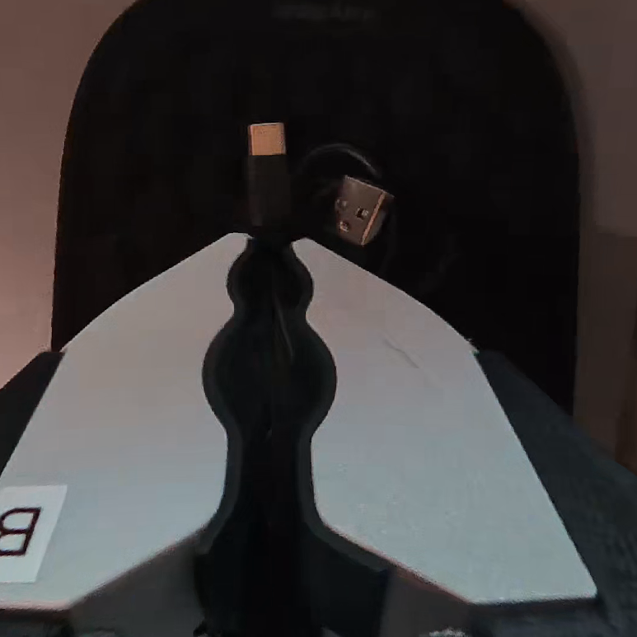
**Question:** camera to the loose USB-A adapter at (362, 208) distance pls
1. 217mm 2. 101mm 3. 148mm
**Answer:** 3

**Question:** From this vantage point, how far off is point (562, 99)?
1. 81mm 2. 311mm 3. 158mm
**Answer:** 3

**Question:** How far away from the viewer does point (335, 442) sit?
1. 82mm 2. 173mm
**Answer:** 1

